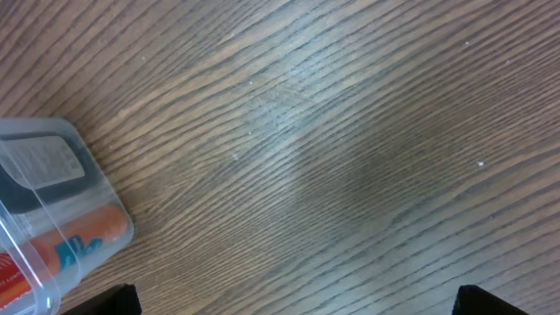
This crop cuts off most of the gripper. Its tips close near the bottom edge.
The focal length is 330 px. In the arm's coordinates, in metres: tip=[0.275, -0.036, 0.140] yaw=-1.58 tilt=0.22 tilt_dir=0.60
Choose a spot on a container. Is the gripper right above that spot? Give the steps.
Container: at (50, 225)
Going straight down, the gripper lands at: (318, 180)
Error right in the image ≈ -0.155 m
Error up in the image ≈ -0.016 m
Image right, in the arm's axes = (cos(yaw), sin(yaw)) = (cos(-1.58), sin(-1.58)) = (-0.009, -1.000)
Image up, in the arm's axes = (-sin(yaw), cos(yaw)) = (1.000, -0.009)
Move = error right × image right + error up × image up = -0.155 × (-0.009, -1.000) + (-0.016) × (1.000, -0.009) = (-0.015, 0.155) m
Goal = tip + move = (0.275, -0.036) + (-0.015, 0.155) = (0.260, 0.119) m
Length of the move = √((-0.015)² + 0.155²) = 0.156 m
Lined up (within 0.02 m)? 0.156 ≥ 0.02, so no
